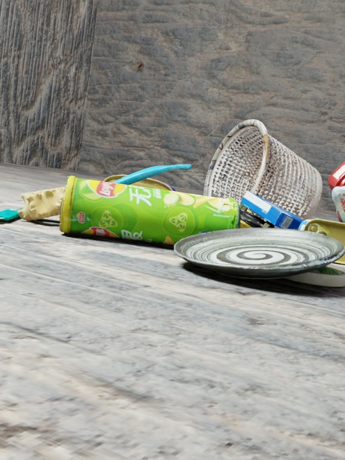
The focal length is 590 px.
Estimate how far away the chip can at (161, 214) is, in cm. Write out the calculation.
Edges: (63, 200), (238, 227)
True size parallel to the image plane ~ 22.3 cm
Size in pixels = sqrt((238 - 63)**2 + (227 - 200)**2) = 177 px
Distance = focal length * true size / size in pixels = 590 * 22.3 / 177 = 74.3 cm
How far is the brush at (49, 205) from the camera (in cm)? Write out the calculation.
Edges: (24, 203), (190, 168)
True size parallel to the image plane ~ 24.0 cm
Size in pixels = sqrt((190 - 24)**2 + (203 - 168)**2) = 170 px
Distance = focal length * true size / size in pixels = 590 * 24.0 / 170 = 83.3 cm
